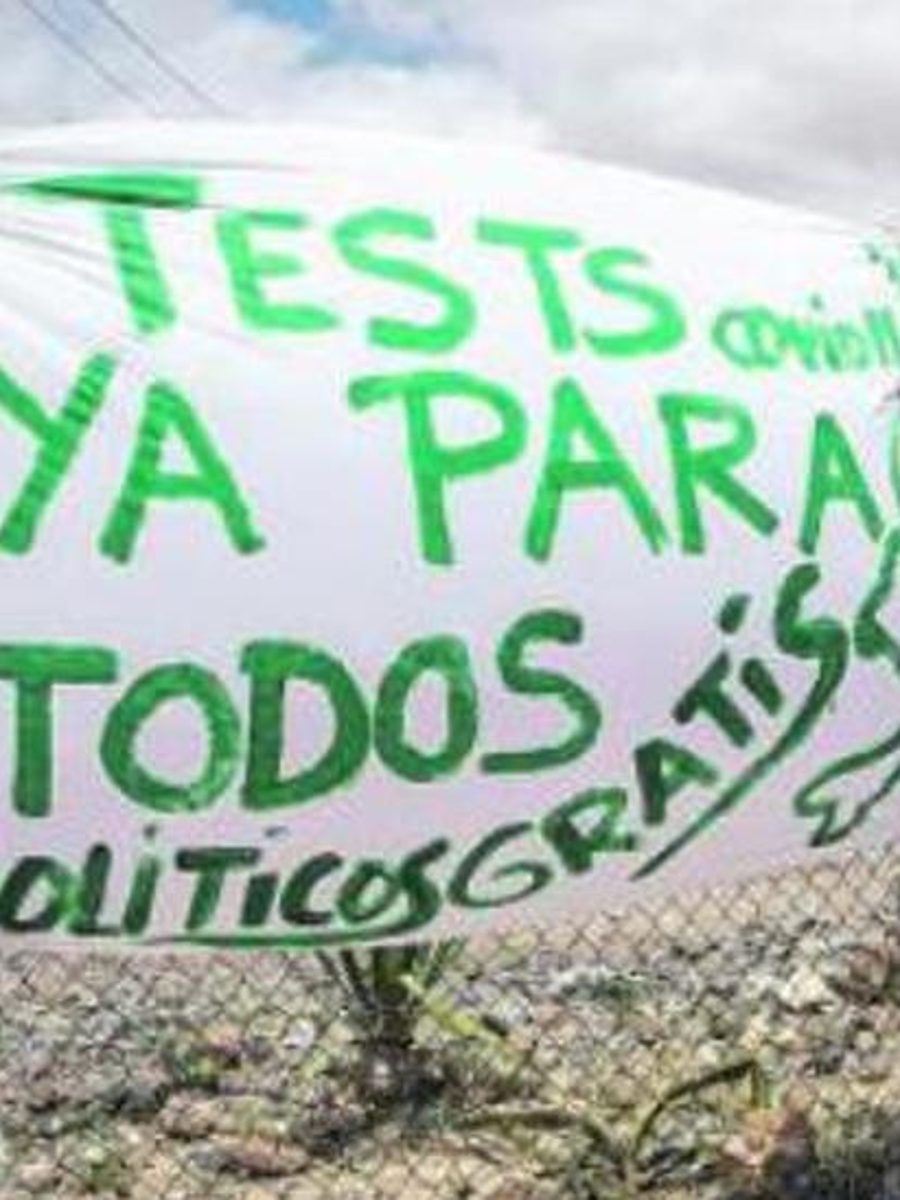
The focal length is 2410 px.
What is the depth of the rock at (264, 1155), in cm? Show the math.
Endpoints: (207, 1153), (309, 1166)
True span ≈ 21.4 cm
Apparent span = √((309 − 207)² + (1166 − 1153)²) = 103 px
Distance from the camera = focal length × true span ÷ apparent span = 2410 × 21.4 ÷ 103 = 500.7 cm
